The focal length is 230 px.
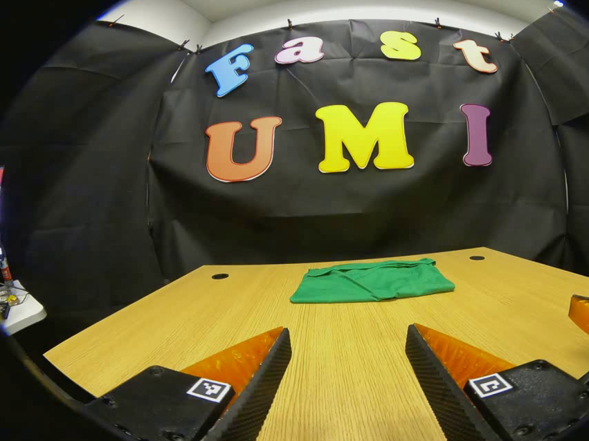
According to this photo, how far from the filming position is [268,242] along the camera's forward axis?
73.6cm

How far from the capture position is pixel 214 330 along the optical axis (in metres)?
0.300

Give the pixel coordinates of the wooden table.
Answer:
[340, 389]

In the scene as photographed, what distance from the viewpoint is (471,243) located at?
590mm

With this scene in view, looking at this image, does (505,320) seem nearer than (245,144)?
Yes

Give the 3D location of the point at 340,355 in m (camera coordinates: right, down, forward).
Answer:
(0.044, 0.183, 0.215)

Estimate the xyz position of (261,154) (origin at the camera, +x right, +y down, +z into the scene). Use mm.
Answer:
(-116, -239, 688)

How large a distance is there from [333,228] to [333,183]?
0.157 meters

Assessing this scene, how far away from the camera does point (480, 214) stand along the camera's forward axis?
0.567 metres

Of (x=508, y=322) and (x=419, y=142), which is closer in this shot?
(x=508, y=322)

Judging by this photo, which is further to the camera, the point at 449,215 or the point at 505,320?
the point at 449,215

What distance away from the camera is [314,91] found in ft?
2.018

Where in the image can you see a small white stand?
(16, 312)

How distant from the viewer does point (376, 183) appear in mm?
622

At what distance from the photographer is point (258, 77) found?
64.7 centimetres

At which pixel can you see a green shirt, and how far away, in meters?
(373, 283), 0.417 meters

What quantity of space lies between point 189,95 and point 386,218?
3.147 feet

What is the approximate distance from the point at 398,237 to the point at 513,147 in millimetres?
628

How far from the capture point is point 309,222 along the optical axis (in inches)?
27.20

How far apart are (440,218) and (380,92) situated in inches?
20.49
